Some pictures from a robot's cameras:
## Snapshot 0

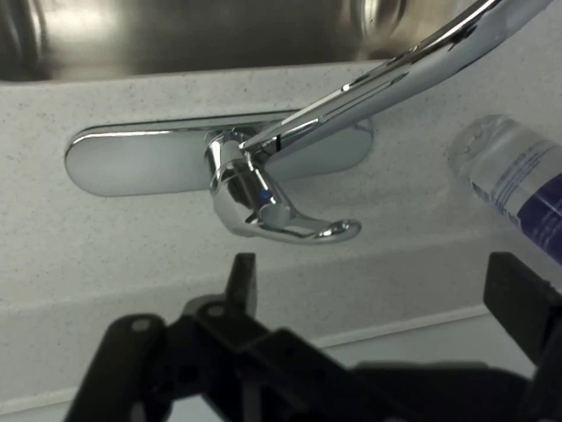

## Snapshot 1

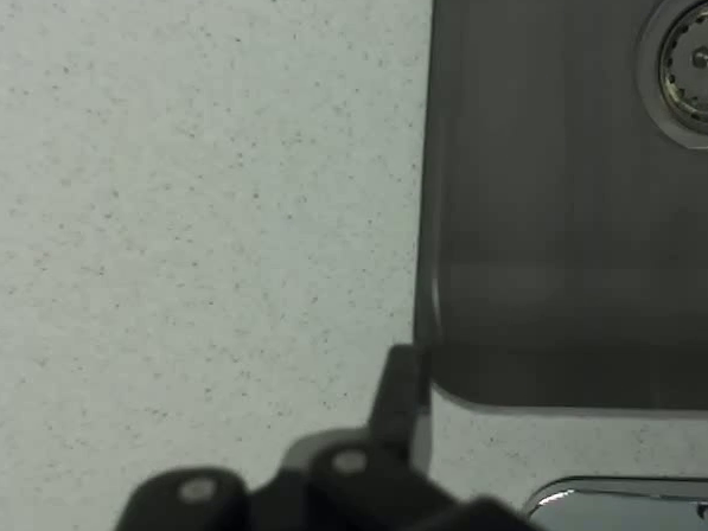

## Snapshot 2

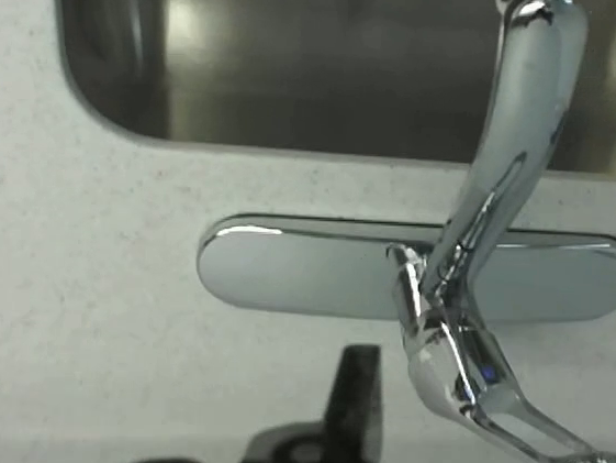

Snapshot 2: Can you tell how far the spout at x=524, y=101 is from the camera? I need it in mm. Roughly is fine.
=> 255mm
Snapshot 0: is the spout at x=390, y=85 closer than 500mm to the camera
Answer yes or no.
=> yes
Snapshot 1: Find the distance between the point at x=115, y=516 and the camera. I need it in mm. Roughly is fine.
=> 456mm
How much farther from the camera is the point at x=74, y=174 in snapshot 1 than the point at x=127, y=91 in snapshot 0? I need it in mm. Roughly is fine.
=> 76mm
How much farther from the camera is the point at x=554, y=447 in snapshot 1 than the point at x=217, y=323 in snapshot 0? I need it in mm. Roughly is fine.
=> 321mm
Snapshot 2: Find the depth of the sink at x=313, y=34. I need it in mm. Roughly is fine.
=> 544mm
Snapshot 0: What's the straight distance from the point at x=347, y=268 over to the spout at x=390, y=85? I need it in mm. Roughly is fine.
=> 247mm
